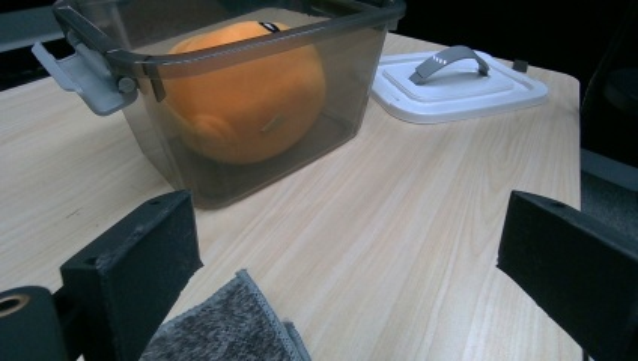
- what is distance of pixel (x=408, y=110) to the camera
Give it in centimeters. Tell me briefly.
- 36.9 centimeters, roughly.
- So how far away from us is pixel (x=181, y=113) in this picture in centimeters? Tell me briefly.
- It's roughly 19.2 centimeters from the lens.
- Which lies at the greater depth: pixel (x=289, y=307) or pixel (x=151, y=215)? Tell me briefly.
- I think pixel (x=289, y=307).
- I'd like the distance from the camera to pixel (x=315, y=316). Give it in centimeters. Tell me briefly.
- Looks like 19.7 centimeters.
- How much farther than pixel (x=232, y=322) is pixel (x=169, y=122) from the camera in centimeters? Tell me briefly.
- by 3.2 centimeters
